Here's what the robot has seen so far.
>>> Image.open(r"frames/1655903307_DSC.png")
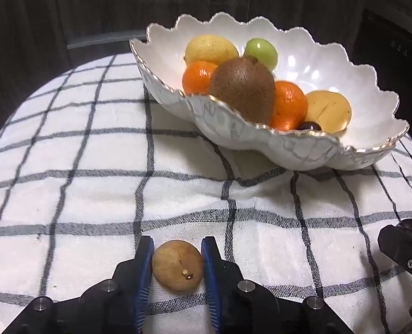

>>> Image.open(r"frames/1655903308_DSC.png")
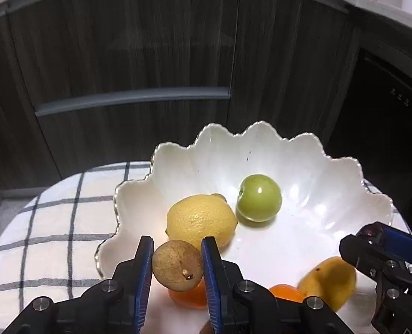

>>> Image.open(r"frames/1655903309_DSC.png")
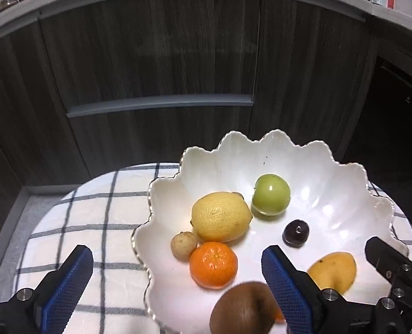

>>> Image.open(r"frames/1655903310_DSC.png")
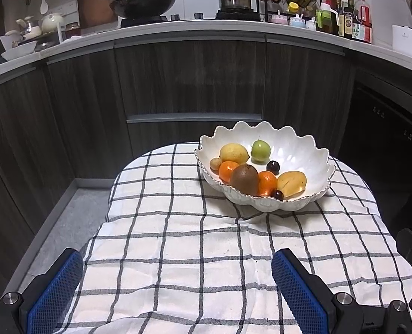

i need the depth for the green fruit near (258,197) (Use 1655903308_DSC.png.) Approx. 0.216m
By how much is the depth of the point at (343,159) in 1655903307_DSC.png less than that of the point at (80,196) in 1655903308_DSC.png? 0.119m
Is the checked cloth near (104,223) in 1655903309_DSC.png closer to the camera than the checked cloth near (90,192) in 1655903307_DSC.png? Nope
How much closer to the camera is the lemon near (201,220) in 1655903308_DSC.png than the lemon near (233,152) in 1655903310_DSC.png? 0.295m
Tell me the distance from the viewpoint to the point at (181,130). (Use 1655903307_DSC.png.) Approx. 0.206m
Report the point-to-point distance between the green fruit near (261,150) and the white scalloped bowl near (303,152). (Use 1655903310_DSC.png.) Approx. 0.106m
